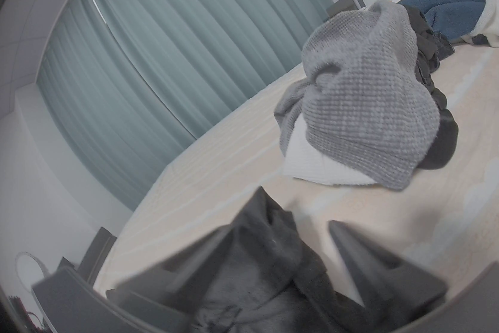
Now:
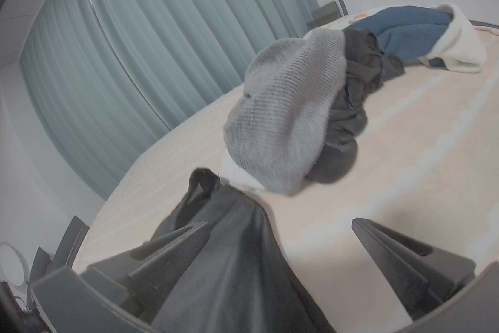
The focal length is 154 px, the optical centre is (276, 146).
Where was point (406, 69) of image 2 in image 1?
[454, 47]
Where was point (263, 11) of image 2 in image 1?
[278, 13]
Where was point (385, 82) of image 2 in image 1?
[440, 61]
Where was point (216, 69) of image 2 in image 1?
[238, 75]
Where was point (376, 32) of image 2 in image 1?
[422, 10]
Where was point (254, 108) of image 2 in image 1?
[365, 67]
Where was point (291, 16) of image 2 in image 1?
[306, 15]
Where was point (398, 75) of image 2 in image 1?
[450, 54]
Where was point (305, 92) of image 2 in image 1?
[405, 56]
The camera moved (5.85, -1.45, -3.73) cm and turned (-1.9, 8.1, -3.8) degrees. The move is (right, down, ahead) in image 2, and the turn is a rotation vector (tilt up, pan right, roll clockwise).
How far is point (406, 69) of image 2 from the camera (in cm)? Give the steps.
In image 1: (454, 47)
Lens distortion: too large to triangulate
Depth by eye ≈ 21.4 cm
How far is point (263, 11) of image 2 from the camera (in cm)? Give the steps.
In image 1: (278, 13)
Lens distortion: too large to triangulate
Depth by eye ≈ 100.3 cm
